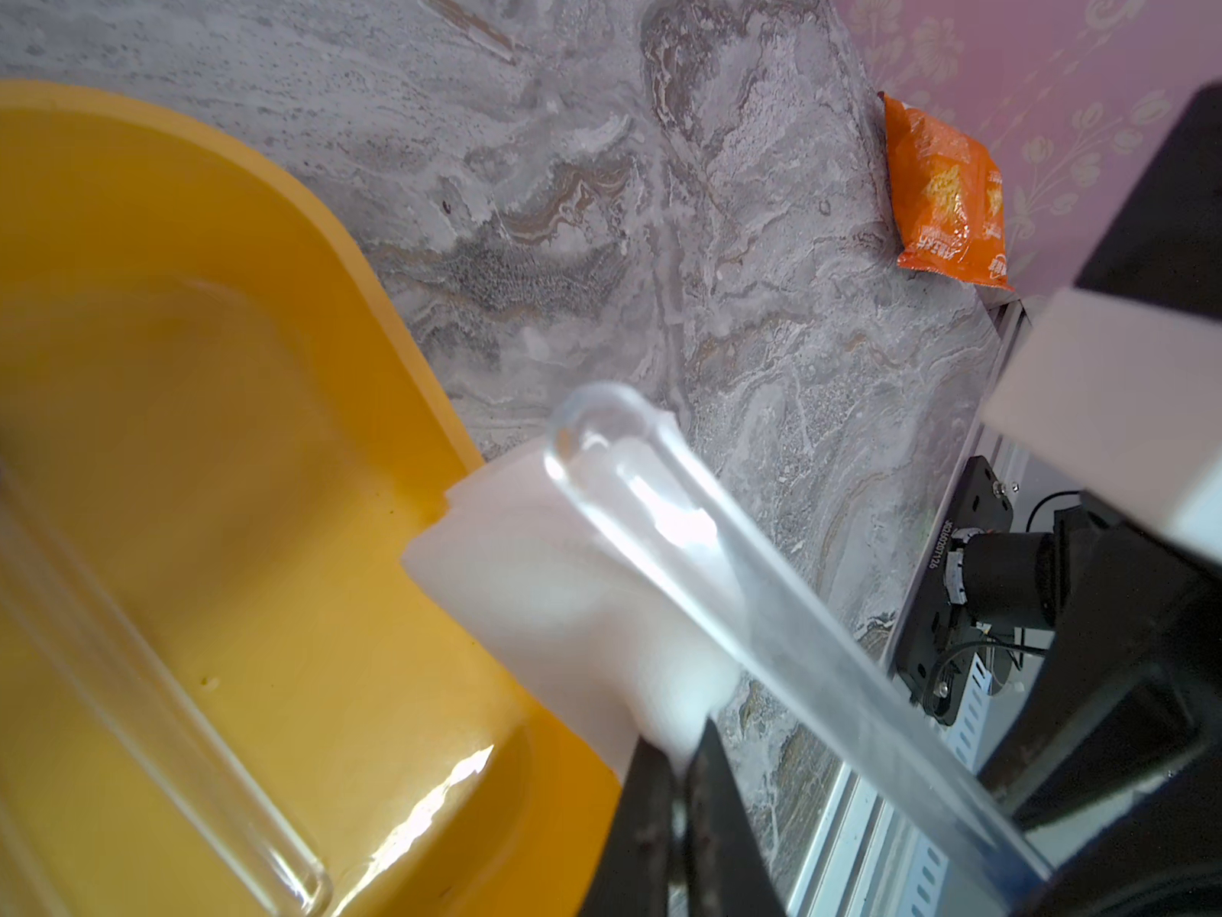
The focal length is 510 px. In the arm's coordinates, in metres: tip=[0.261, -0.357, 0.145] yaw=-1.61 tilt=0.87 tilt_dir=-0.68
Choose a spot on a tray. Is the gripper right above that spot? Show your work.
Tray: at (192, 238)
Going straight down, the gripper lands at: (487, 648)
Gap right in the picture ≈ -0.096 m
Gap up in the picture ≈ 0.115 m
Picture right, in the arm's axes = (cos(yaw), sin(yaw)) = (cos(-1.61), sin(-1.61)) = (-0.039, -0.999)
Picture up, in the arm's axes = (-sin(yaw), cos(yaw)) = (0.999, -0.039)
Move = gap right · picture right + gap up · picture up = -0.096 · (-0.039, -0.999) + 0.115 · (0.999, -0.039) = (0.119, 0.091) m
Target = tip + move = (0.261, -0.357) + (0.119, 0.091) = (0.380, -0.266) m
Length of the move = √(0.119² + 0.091²) = 0.150 m
Lined up (within 0.02 m)? 0.150 ≥ 0.02, so no
